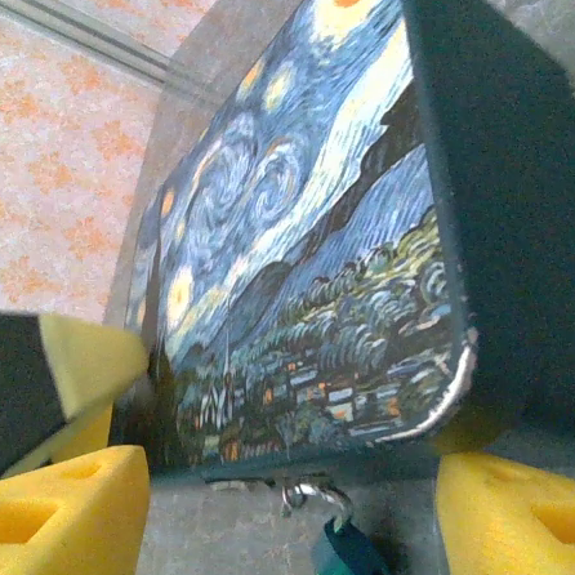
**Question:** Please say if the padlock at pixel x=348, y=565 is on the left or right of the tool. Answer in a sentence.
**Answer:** The lateral correction needed for the padlock at pixel x=348, y=565 is to the right.

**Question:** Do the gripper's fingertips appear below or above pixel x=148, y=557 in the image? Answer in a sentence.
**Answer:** The gripper's fingertips appear above pixel x=148, y=557 in the image.

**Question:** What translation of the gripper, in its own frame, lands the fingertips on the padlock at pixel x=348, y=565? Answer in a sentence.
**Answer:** In the end effector's frame, the offset from the fingertips to the padlock at pixel x=348, y=565 is 1.6 cm right, 6.8 cm down and 2.8 cm forward.

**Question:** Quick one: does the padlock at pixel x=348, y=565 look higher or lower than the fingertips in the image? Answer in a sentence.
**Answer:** In the image, the padlock at pixel x=348, y=565 appears lower than the fingertips.

